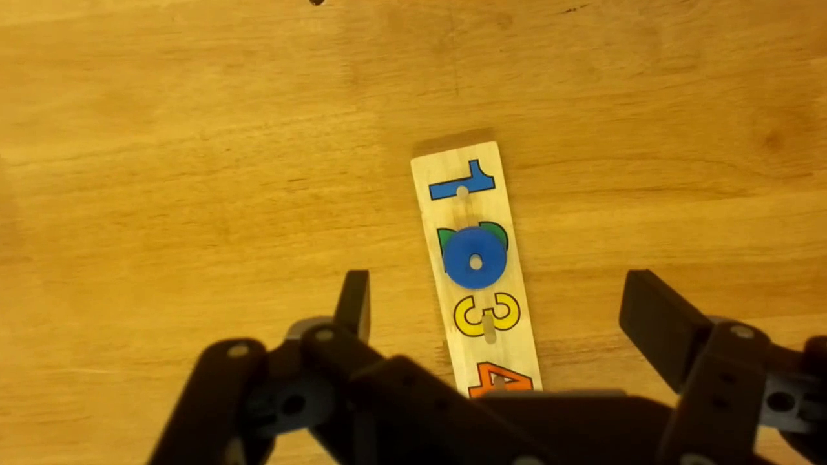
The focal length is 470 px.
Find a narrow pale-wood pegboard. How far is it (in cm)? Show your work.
Position in the image: (446, 214)
Opposite edges: (435, 280), (520, 264)
Size in pixels = sqrt((520 - 435)**2 + (280 - 264)**2) = 86 px
Actual size ~ 5.4 cm
Distance = focal length * actual size / size in pixels = 470 * 5.4 / 86 = 29.5 cm
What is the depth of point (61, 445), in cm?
35.3
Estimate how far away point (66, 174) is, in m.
0.320
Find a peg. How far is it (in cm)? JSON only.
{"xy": [475, 262], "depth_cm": 28.7}
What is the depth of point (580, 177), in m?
0.288
